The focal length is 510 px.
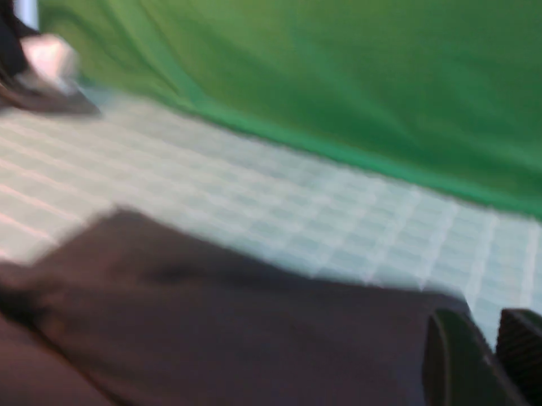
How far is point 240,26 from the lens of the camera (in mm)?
738

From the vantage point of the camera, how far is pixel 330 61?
0.70 meters

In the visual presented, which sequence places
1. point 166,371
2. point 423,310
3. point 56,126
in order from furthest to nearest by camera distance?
point 56,126 → point 423,310 → point 166,371

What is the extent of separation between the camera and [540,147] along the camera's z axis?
2.007 feet

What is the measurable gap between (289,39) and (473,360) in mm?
677

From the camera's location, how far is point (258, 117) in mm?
783

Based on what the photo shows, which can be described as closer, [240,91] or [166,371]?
[166,371]

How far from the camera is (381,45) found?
0.66 meters

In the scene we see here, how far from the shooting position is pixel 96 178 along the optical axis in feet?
2.07

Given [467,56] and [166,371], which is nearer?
[166,371]

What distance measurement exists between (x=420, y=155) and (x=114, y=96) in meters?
0.52

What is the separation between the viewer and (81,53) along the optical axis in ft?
2.91

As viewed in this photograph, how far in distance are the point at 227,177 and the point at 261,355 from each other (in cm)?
32.0

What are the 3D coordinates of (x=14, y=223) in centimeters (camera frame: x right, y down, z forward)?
(-25.5, 2.0, 52.9)

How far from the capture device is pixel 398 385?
378 millimetres

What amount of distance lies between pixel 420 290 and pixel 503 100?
0.28 metres

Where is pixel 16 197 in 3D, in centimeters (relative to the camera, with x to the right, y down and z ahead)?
(-27.6, -0.6, 57.5)

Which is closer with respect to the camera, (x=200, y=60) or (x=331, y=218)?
(x=331, y=218)

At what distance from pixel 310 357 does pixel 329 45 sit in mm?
446

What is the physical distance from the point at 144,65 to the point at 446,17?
466 mm

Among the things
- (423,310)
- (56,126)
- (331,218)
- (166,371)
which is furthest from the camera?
(56,126)

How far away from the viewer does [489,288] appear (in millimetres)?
504

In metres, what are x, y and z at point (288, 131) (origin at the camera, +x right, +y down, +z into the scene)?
(0.026, -0.107, 0.769)
